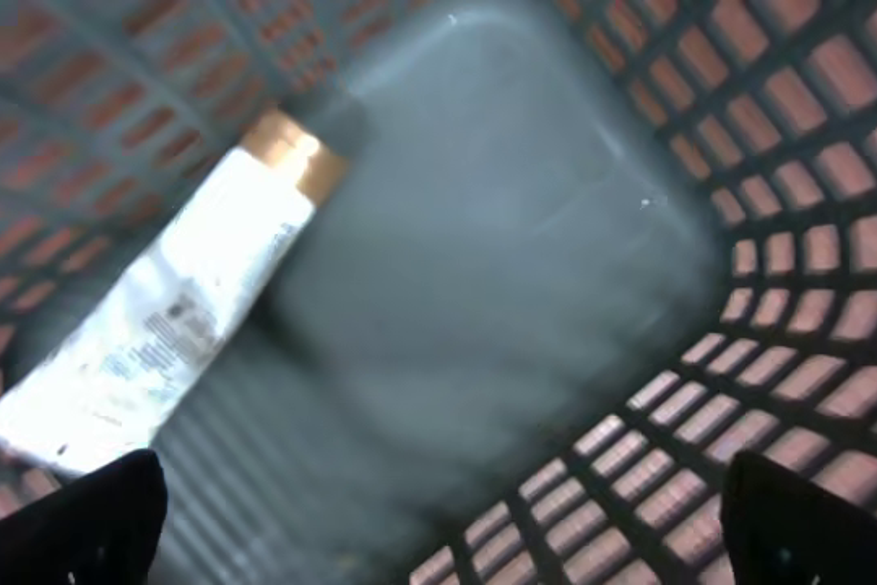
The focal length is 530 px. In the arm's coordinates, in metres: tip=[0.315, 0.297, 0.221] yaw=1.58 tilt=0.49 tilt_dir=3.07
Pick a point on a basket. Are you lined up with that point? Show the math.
Basket: pixel (842, 244)
Where the gripper would land: (420, 364)
Offset right in the picture: about 0.169 m
Offset up in the picture: about 0.057 m
Picture right, in the arm's axes = (cos(yaw), sin(yaw)) = (cos(1.58), sin(1.58)) = (-0.009, 1.000)
Picture up, in the arm's axes = (-sin(yaw), cos(yaw)) = (-1.000, -0.009)
Move = offset right * picture right + offset up * picture up = 0.169 * (-0.009, 1.000) + 0.057 * (-1.000, -0.009) = (-0.059, 0.168) m
Goal = tip + move = (0.315, 0.297) + (-0.059, 0.168) = (0.256, 0.465) m
Length of the move = sqrt((-0.059)^2 + 0.168^2) = 0.178 m
Lined up (within 0.02 m)? 0.178 >= 0.02, so no
